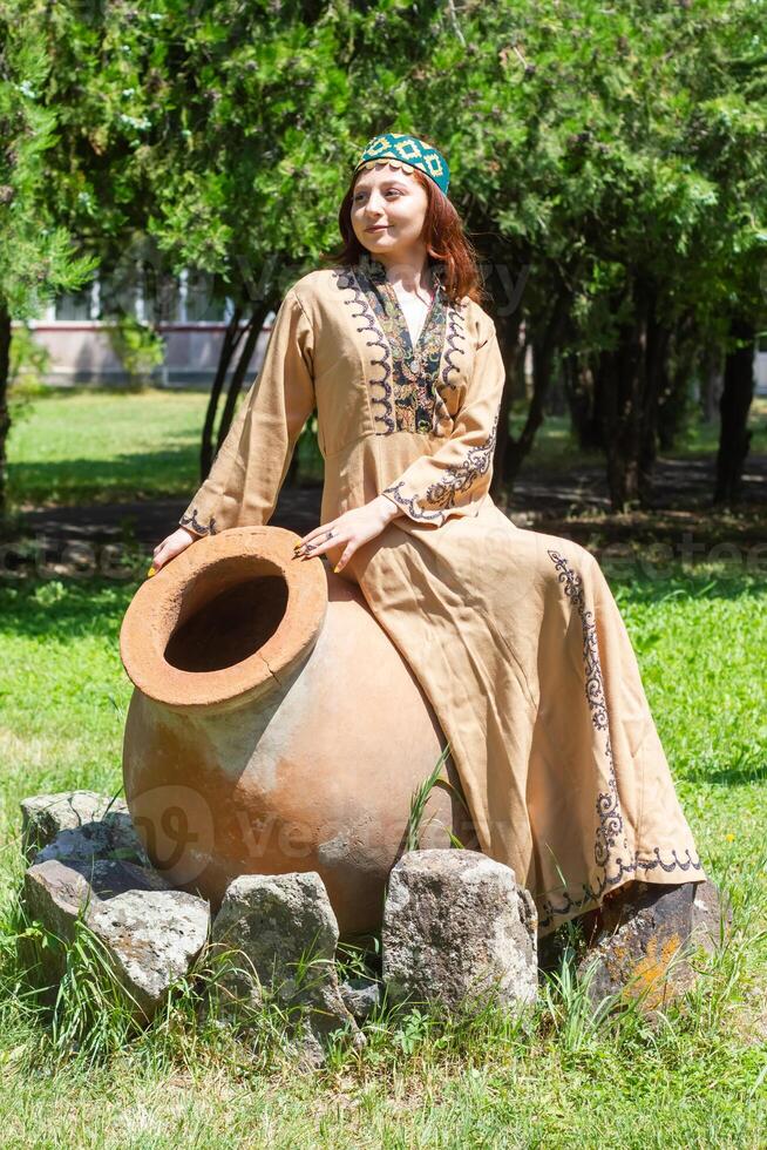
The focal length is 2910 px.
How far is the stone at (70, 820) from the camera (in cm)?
804.2
